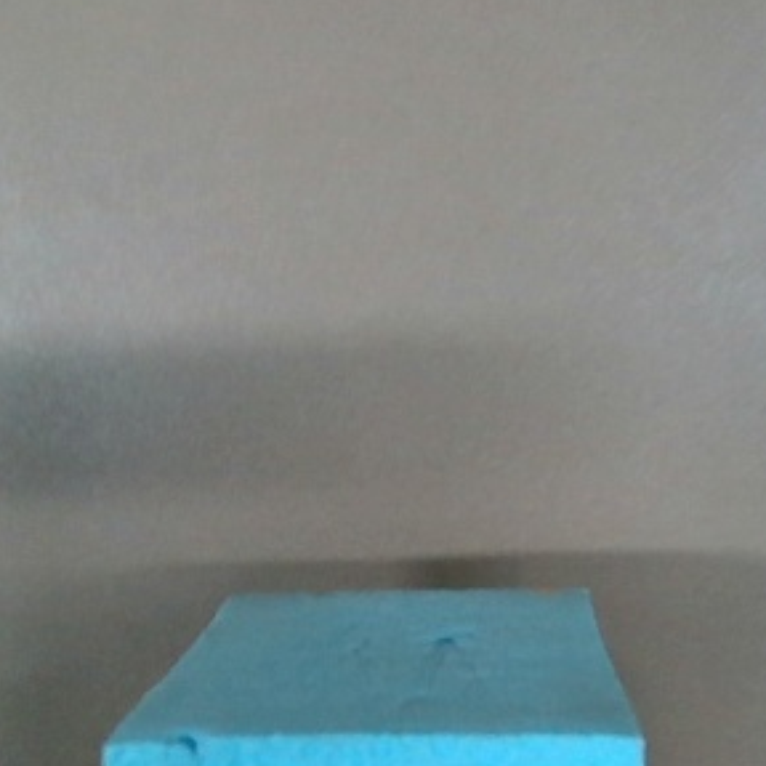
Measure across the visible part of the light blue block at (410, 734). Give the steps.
Physical size ≈ 5.7 cm
Opposite edges: (113, 734), (639, 734)
Size in pixels = 639 - 113 = 526 px
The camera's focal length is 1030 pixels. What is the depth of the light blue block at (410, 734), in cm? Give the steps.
Distance from the camera = focal length * physical size / size in pixels = 1030 * 5.7 / 526 = 11.2 cm
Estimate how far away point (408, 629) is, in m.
0.15
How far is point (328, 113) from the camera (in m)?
0.21
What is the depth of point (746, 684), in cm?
20.5
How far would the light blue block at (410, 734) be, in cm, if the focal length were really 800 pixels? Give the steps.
Distance from the camera = focal length * physical size / size in pixels = 800 * 5.7 / 526 = 8.7 cm
